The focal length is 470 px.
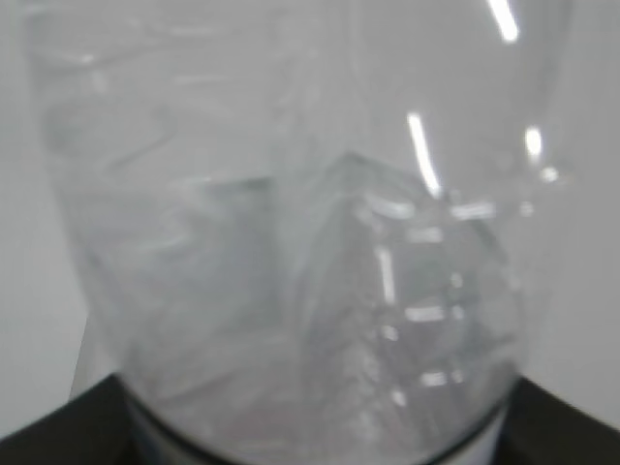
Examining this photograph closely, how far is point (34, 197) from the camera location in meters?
0.375

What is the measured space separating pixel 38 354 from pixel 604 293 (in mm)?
428

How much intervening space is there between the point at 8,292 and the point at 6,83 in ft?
0.495

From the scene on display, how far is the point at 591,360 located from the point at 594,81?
0.214 meters

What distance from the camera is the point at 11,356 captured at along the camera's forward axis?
350mm

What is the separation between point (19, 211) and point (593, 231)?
0.428 m

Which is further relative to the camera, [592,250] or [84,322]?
[84,322]

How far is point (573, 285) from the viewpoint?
0.359 meters

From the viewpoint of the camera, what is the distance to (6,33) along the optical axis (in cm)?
34.7

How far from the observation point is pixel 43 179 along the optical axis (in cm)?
38.6

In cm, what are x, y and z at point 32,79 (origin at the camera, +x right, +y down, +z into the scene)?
(-21.8, -10.5, 37.3)

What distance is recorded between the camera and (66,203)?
1.336 feet

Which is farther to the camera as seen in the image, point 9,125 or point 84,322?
point 84,322

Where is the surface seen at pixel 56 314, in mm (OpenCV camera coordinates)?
(-213, 83, 401)

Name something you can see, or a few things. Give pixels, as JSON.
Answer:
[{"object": "clear ribbed bottle", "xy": [310, 243]}]

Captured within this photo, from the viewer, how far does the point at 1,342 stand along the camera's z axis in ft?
1.120

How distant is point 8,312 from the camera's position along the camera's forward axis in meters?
0.347
